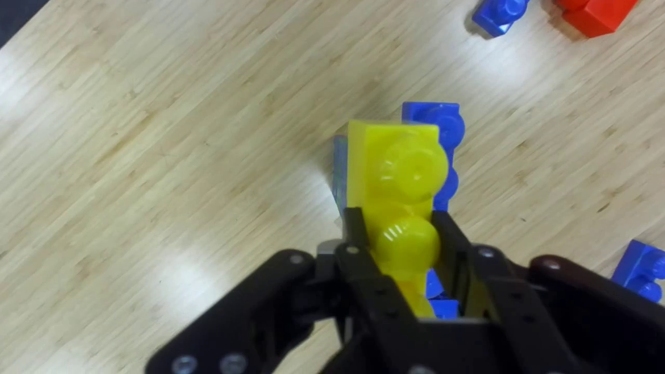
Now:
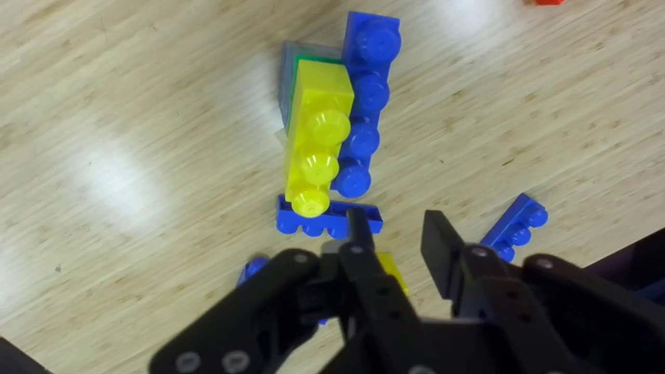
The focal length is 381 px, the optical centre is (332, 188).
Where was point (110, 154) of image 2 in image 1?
[178, 269]
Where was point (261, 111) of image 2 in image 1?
[317, 201]
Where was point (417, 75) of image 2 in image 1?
[473, 134]
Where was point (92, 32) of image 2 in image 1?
[154, 159]
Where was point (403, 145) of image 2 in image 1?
[474, 209]
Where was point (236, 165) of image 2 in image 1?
hidden
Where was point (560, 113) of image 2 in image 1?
[651, 142]
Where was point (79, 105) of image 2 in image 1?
[147, 227]
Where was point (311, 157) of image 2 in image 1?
moved
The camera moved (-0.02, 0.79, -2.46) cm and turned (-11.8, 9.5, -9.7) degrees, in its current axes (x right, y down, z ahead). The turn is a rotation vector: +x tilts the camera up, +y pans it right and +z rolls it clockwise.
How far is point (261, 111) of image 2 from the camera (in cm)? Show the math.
Same point in image 1: (317, 201)
Lens distortion: small
Corrected for the turn = (317, 201) rotated by (11.8, -9.5, 9.7) degrees = (257, 113)
Disparity in x = 257 - 261 = -4 px, too small to triangulate
Estimated depth ≈ 40.9 cm
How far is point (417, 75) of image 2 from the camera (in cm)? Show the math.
Same point in image 1: (473, 134)
Lens distortion: small
Corrected for the turn = (473, 134) rotated by (11.8, -9.5, 9.7) degrees = (423, 75)
Disparity in x = 423 - 417 = 6 px, too small to triangulate
Estimated depth ≈ 42.0 cm
